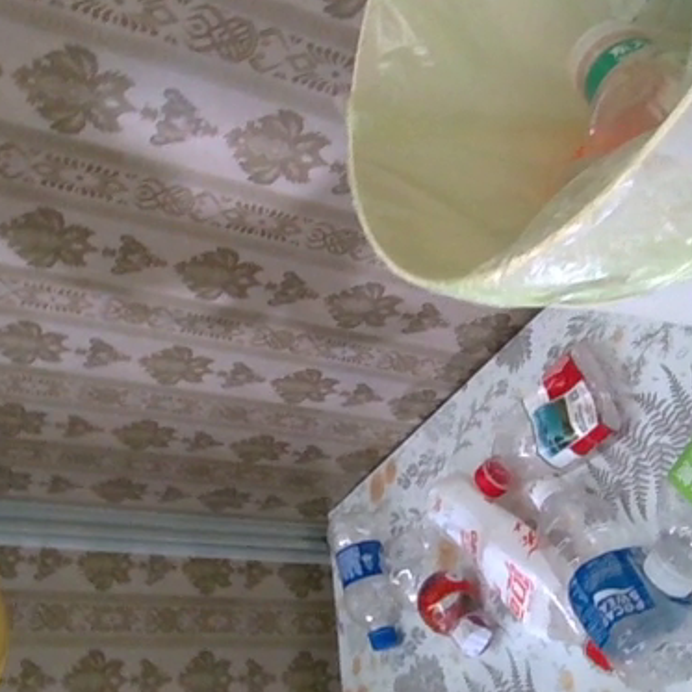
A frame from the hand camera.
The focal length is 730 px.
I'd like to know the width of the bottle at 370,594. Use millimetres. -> 50 mm.
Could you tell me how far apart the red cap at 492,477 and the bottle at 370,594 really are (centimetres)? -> 25.2 cm.
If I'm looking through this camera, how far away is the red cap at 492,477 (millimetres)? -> 639 mm.
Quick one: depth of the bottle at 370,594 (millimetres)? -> 799 mm.
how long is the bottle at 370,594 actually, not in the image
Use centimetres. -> 16.3 cm.
